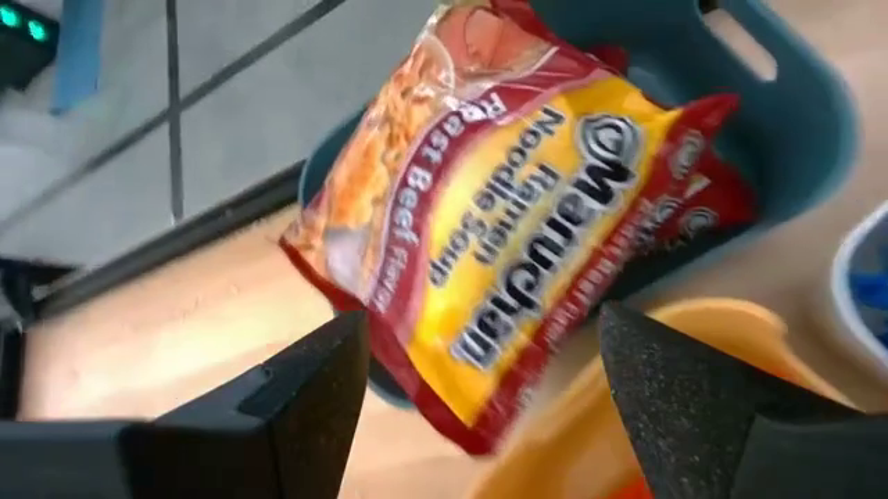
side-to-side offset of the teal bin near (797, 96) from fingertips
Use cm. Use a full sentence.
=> The lateral offset of the teal bin near (797, 96) from the gripper fingertips is 11.0 centimetres to the right.
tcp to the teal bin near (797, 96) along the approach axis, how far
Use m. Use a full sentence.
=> The remaining forward travel before the fingers are even with the teal bin near (797, 96) is 0.067 metres.
